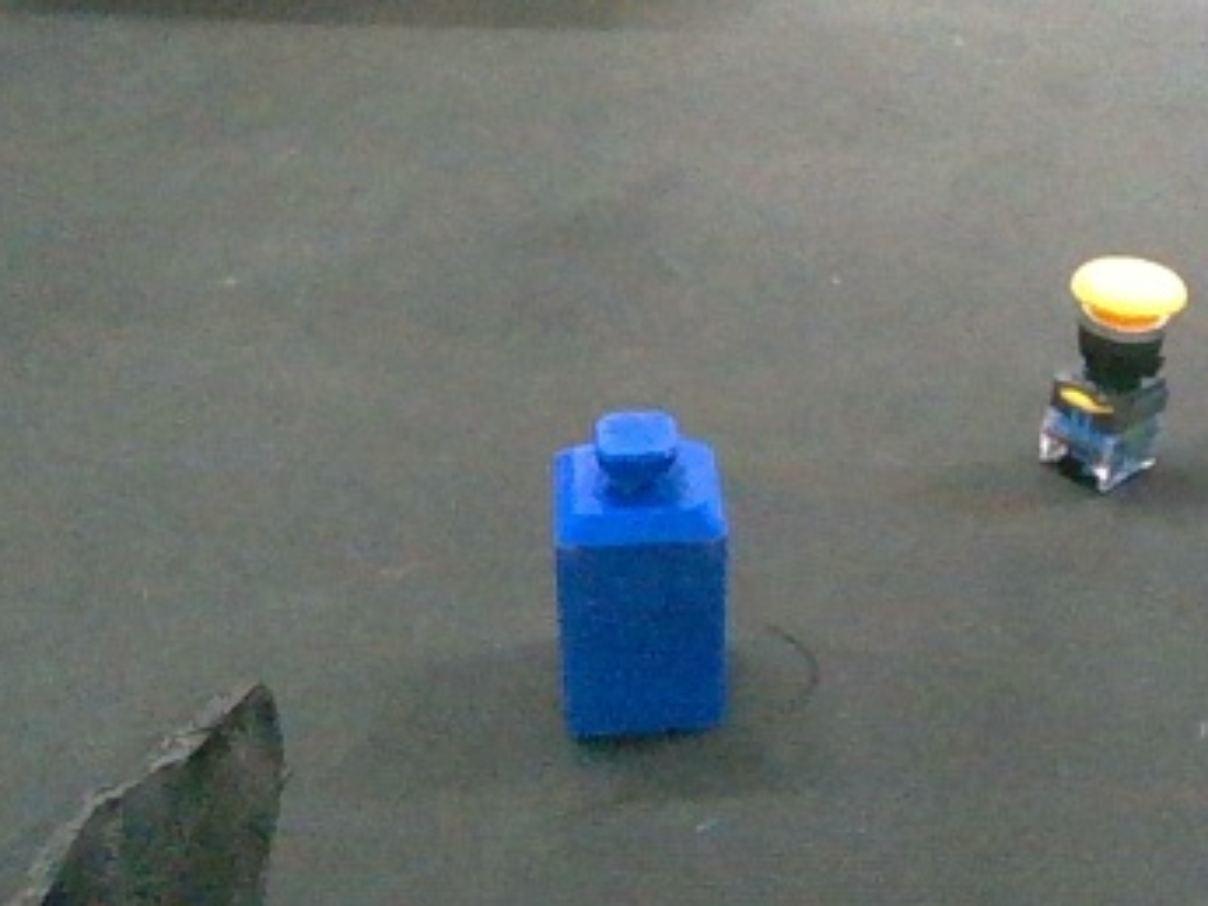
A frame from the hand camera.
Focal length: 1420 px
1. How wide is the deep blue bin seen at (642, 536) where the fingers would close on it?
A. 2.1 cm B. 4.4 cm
B
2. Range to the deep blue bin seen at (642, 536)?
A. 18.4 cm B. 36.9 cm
B
